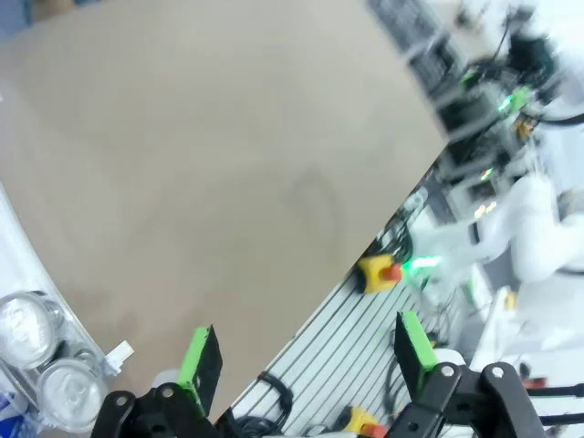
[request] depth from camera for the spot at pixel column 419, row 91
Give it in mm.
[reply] 830 mm
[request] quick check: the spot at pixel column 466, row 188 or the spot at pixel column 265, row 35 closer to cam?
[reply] the spot at pixel column 265, row 35
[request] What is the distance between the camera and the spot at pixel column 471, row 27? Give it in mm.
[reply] 2016 mm
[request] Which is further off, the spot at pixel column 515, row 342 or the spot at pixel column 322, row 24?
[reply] the spot at pixel column 515, row 342
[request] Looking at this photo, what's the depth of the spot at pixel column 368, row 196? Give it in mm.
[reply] 608 mm
